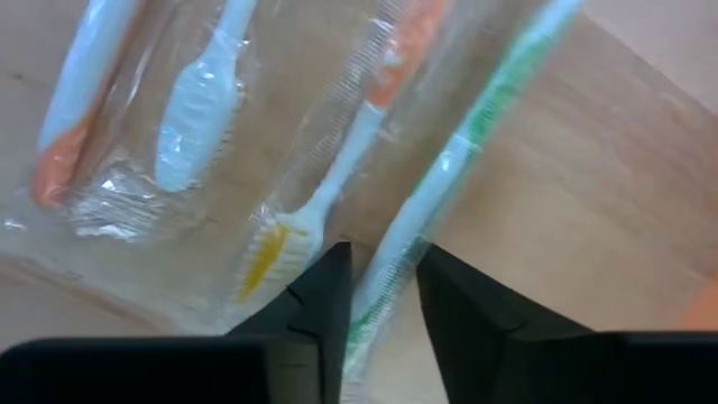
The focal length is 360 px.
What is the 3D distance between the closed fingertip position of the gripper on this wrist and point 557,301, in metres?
0.056

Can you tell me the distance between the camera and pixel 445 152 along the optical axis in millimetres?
97

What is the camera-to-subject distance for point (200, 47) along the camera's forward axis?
8.4cm

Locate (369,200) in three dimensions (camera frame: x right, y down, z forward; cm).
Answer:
(0.3, 0.0, 9.7)

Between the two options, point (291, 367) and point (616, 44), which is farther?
point (616, 44)

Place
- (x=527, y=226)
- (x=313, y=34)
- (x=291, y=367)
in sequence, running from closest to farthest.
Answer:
(x=291, y=367) < (x=313, y=34) < (x=527, y=226)

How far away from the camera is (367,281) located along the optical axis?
0.102 meters

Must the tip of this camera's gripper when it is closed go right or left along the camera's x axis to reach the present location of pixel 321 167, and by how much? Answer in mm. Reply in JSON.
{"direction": "left", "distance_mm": 20}

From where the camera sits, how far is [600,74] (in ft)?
0.324

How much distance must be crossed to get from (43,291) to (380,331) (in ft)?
0.296

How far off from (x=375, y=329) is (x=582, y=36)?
98 mm

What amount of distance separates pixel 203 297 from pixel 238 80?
58 mm

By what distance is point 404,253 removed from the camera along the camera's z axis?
100 mm

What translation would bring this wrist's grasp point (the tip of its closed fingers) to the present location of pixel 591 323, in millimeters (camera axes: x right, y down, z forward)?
(68, 23, 12)

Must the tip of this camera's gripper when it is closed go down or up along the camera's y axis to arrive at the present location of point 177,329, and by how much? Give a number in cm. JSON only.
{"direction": "down", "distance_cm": 1.8}

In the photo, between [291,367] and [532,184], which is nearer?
[291,367]

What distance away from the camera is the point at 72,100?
0.082 m

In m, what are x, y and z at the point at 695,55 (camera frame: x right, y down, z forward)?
(0.094, -0.040, 0.101)

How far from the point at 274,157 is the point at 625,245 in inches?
4.36

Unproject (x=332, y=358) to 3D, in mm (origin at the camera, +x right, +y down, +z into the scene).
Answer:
(-5, 31, 71)

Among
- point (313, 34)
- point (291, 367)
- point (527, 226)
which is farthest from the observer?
point (527, 226)

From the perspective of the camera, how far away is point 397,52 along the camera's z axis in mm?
90

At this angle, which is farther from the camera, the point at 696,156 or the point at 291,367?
the point at 696,156

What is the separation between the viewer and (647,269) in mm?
118

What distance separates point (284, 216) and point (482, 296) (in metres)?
0.051

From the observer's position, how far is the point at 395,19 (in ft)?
0.291
